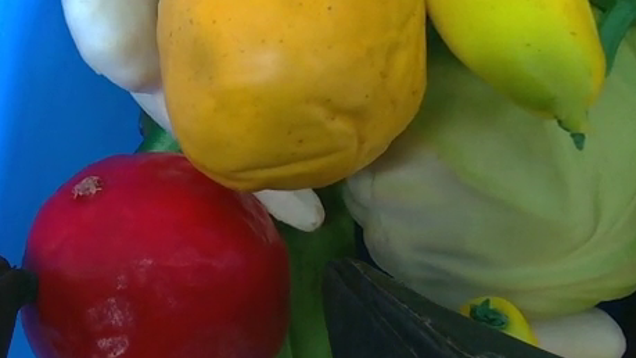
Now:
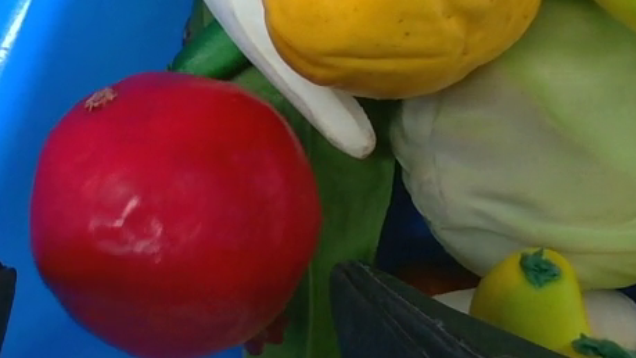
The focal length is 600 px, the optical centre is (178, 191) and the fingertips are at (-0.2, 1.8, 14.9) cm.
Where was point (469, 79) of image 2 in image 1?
[382, 157]
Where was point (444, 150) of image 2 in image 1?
[385, 212]
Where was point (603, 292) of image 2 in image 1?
[572, 315]
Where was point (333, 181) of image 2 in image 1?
[298, 250]
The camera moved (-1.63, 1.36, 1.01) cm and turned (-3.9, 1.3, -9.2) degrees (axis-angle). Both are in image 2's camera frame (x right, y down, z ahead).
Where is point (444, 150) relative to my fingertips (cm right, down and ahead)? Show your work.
Same point in image 1: (385, 212)
Lens distortion: small
Without the rotation = (385, 212) rotated by (3.9, -1.3, 9.2) degrees = (367, 203)
Shift in x = 367 - 444 = -77 px
Pixels from centre = 367 - 178 = 189 px
Depth = (focal length * move right - pixels from centre * move ahead) / shift = (600 * (-1.63) - 189 * 1.01) / (-77) = (-978 - 190.89) / (-77) = -1168.89 / (-77) = 15.2 cm
Right of the camera = (x - centre x) * depth / focal length = (444 - 178) * 15.2 / 600 = 6.7 cm
Down from the camera = (y - centre y) * depth / focal length = (150 - 191) * 15.2 / 600 = -1.0 cm
From the fingertips = (right, down, depth) - fingertips = (6.7, -1.0, 15.2) - (-0.2, 1.8, 14.9) = (6.9, -2.8, 0.3) cm
Is that point where the fingertips would close? no
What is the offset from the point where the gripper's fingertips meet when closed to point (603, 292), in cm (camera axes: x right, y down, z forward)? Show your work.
Same point in image 1: (572, 315)
Lens distortion: small
Without the rotation = (572, 315) rotated by (3.9, -1.3, 9.2) degrees = (526, 330)
Shift in x = 526 - 603 = -77 px
Pixels from centre = 526 - 178 = 348 px
Depth = (focal length * move right - pixels from centre * move ahead) / shift = (600 * (-1.63) - 348 * 1.01) / (-77) = (-978 - 351.48) / (-77) = -1329.48 / (-77) = 17.3 cm
Right of the camera = (x - centre x) * depth / focal length = (603 - 178) * 17.3 / 600 = 12.3 cm
Down from the camera = (y - centre y) * depth / focal length = (292 - 191) * 17.3 / 600 = 2.9 cm
From the fingertips = (right, down, depth) - fingertips = (12.3, 2.9, 17.3) - (-0.2, 1.8, 14.9) = (12.5, 1.1, 2.4) cm
Is that point where the fingertips would close? no
